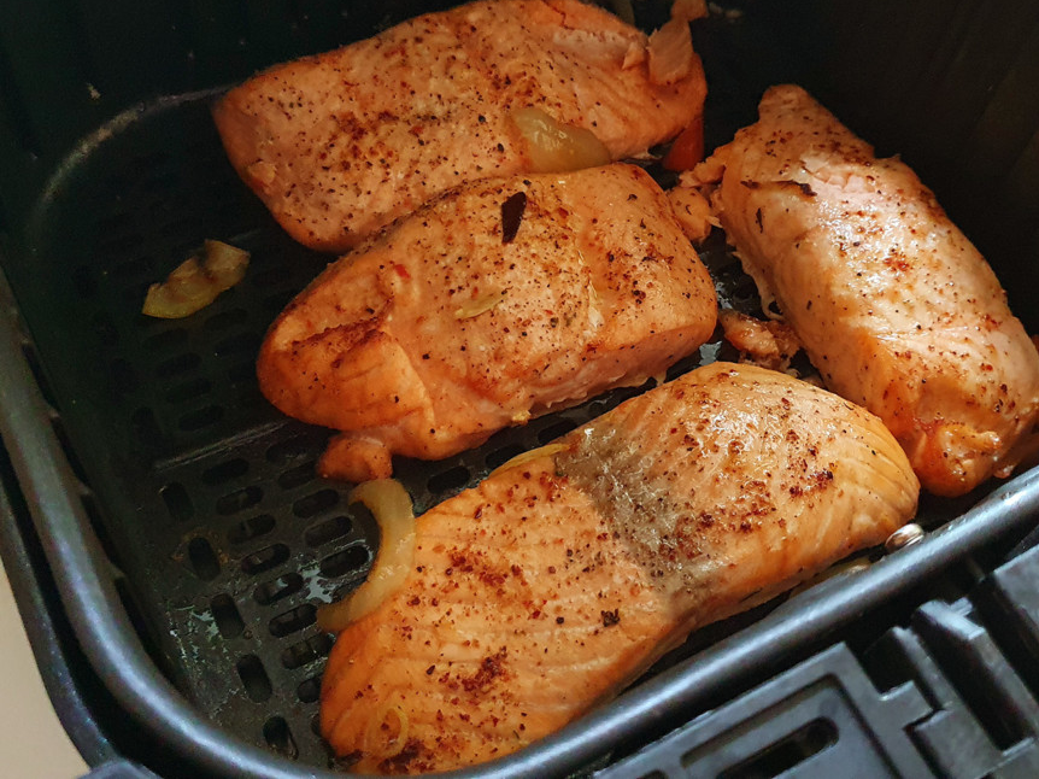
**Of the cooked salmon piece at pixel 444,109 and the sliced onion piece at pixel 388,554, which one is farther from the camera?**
cooked salmon piece

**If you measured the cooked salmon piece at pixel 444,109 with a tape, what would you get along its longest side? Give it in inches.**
4.6

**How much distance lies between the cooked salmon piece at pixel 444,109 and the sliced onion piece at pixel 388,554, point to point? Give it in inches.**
4.5

